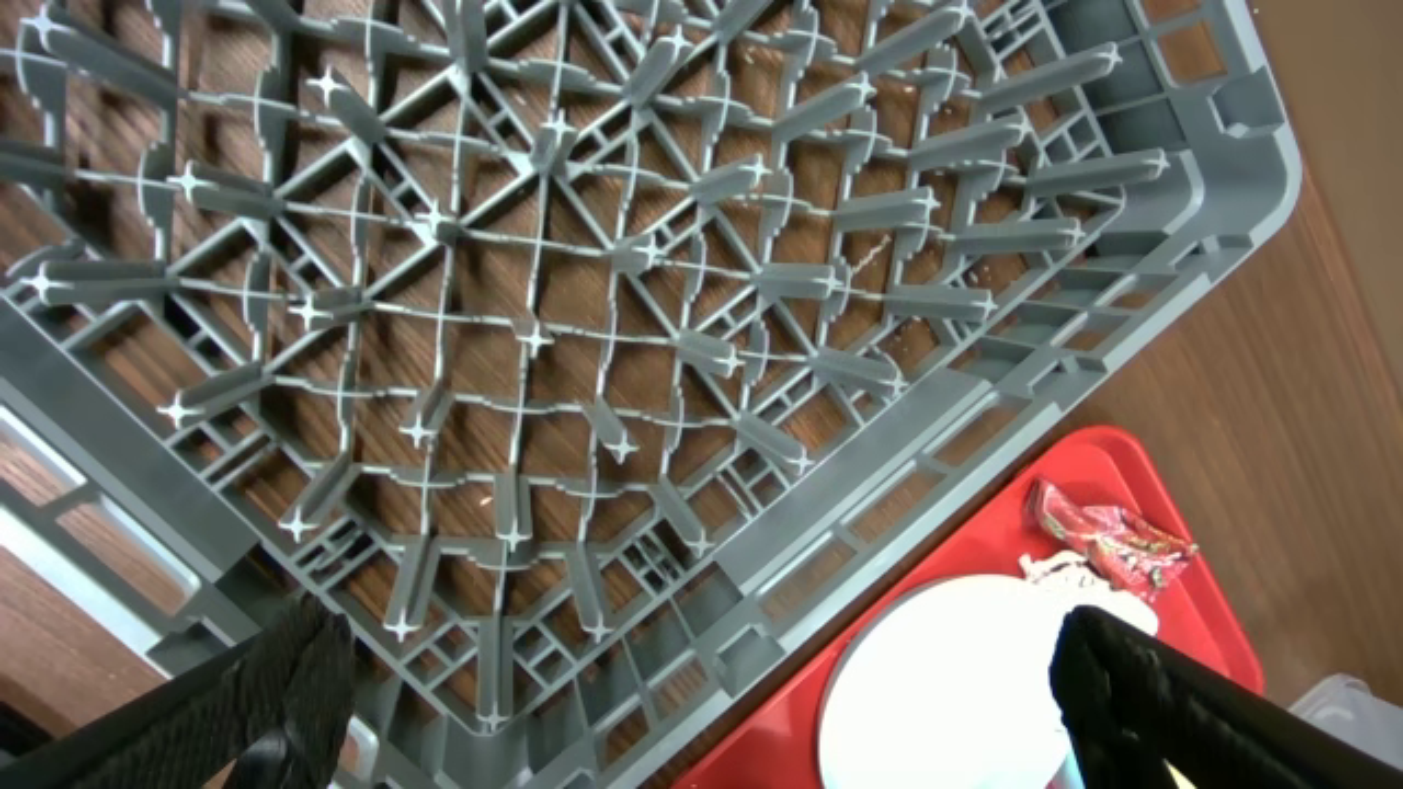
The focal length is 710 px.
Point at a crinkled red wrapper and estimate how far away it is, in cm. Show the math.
Location: (1136, 555)
Endpoints: (1091, 562), (1120, 506)
Apparent size = √((1120 − 1091)² + (562 − 506)²) = 63 px
True size ≈ 4.0 cm
Depth = focal length × true size / apparent size = 710 × 4.0 / 63 = 45.1 cm
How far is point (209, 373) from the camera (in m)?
0.30
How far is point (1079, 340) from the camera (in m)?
0.34
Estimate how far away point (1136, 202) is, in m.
0.39
